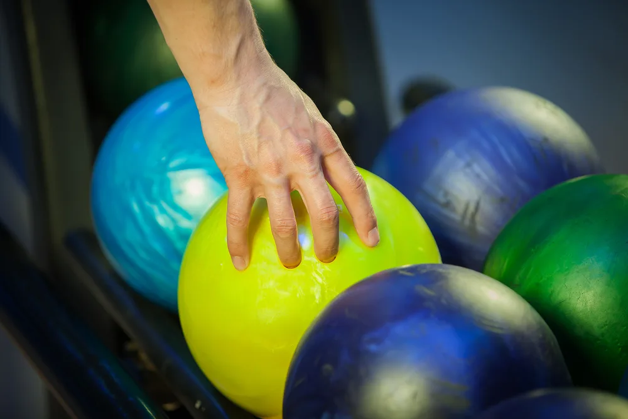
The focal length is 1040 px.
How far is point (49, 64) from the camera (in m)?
1.19
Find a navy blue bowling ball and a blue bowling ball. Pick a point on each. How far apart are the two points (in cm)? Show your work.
Navy blue bowling ball: at (481, 163), depth ≈ 95.7 cm
Blue bowling ball: at (153, 189), depth ≈ 95.4 cm
Gap across the image ≈ 30.3 cm
Depth gap = 95.7 − 95.4 = 0.3 cm
Distance = √(gap across the image² + depth gap²) = √(30.3² + 0.3²) = 30.3 cm
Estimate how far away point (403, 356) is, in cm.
66.6
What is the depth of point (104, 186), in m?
1.00
